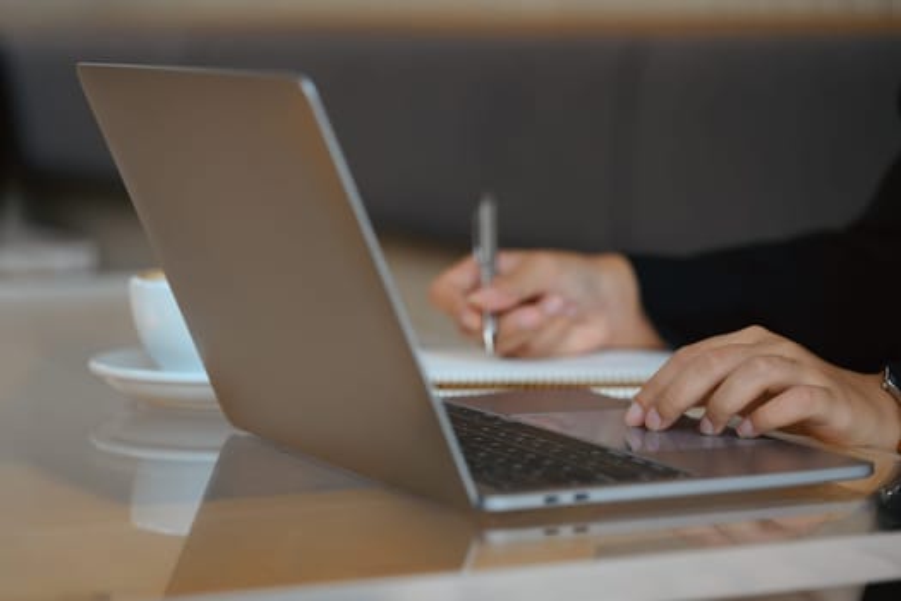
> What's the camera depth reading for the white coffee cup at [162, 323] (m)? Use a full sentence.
Relative to the camera, the white coffee cup at [162, 323] sits at a depth of 1.44 metres.
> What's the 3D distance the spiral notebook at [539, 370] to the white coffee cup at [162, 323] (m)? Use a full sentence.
The straight-line distance between the spiral notebook at [539, 370] and the white coffee cup at [162, 323] is 0.24 metres.
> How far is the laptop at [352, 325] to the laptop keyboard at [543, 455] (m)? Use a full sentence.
Taking depth into account, the laptop at [352, 325] and the laptop keyboard at [543, 455] are 0.12 metres apart.
